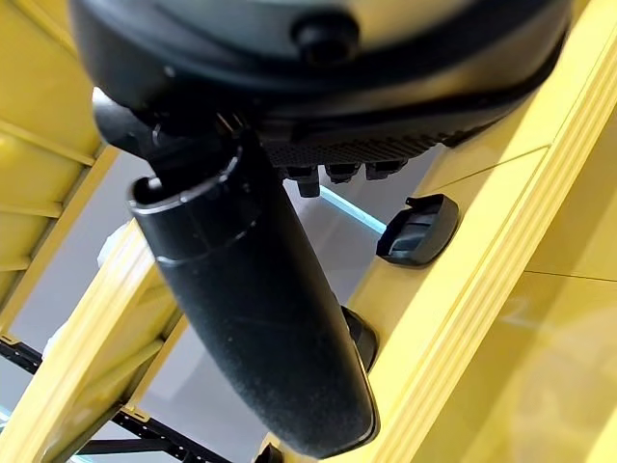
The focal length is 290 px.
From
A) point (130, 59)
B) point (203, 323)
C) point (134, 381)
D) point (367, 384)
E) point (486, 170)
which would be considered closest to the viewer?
point (130, 59)

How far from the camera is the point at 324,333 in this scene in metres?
0.071

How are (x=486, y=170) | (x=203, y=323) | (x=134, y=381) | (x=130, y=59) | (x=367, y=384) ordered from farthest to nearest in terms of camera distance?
(x=134, y=381) → (x=486, y=170) → (x=367, y=384) → (x=203, y=323) → (x=130, y=59)

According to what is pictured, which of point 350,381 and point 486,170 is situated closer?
point 350,381

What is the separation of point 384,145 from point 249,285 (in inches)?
1.79

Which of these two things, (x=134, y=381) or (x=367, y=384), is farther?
(x=134, y=381)

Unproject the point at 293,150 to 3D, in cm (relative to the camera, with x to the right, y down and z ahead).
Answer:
(-0.3, -2.1, 7.0)

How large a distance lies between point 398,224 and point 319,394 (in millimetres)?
684

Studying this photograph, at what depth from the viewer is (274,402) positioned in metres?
0.075

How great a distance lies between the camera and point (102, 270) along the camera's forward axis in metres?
0.356

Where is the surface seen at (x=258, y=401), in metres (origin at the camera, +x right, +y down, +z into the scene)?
(-0.012, 0.042, 0.075)

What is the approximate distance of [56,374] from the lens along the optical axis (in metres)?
0.354

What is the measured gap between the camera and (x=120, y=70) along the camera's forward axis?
0.161 ft

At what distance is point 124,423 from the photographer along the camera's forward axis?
0.766 metres

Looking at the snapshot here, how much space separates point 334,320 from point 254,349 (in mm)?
21

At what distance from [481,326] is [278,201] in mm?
406

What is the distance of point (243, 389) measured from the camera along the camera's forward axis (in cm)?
7.3

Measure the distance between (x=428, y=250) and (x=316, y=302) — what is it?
1.499ft

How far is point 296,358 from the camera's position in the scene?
70mm

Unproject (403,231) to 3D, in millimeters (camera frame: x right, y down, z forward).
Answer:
(226, -18, 684)

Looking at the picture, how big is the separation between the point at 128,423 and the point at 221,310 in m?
0.965

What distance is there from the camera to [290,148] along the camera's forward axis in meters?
0.069
